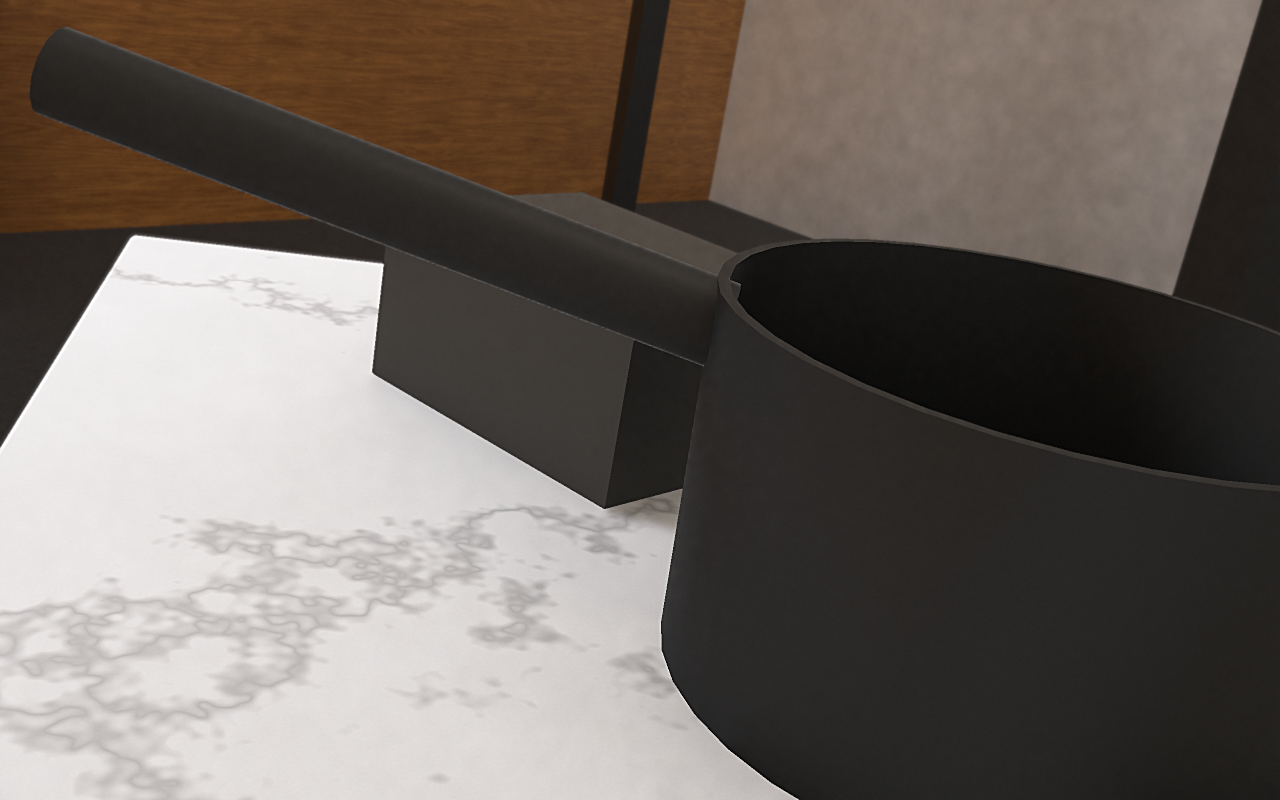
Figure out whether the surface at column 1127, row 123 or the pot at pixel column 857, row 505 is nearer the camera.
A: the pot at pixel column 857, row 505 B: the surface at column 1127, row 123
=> A
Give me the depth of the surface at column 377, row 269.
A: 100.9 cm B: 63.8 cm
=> B
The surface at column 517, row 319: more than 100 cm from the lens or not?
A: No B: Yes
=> A
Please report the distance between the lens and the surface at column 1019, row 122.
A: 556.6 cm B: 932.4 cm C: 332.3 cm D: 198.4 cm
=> C
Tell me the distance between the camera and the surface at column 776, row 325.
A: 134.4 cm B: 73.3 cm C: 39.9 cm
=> C
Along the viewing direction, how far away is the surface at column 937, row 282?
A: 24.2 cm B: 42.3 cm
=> B
